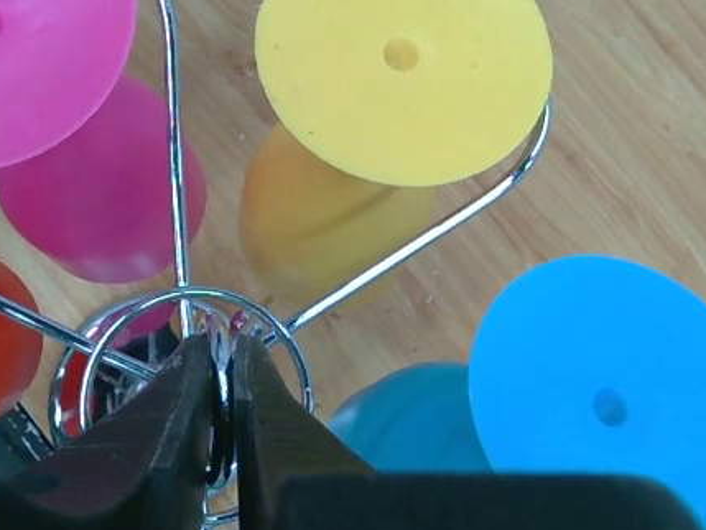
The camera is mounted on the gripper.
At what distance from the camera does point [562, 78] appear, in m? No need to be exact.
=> Looking through the camera, point [562, 78] is about 0.60 meters away.
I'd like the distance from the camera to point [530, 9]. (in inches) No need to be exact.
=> The depth of point [530, 9] is 8 inches.
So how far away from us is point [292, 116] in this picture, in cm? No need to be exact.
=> Point [292, 116] lies at roughly 17 centimeters from the camera.
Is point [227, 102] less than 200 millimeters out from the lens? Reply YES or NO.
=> NO
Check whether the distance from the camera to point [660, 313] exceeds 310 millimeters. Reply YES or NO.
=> NO
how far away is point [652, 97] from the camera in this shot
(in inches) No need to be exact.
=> Point [652, 97] lies at roughly 25 inches from the camera.
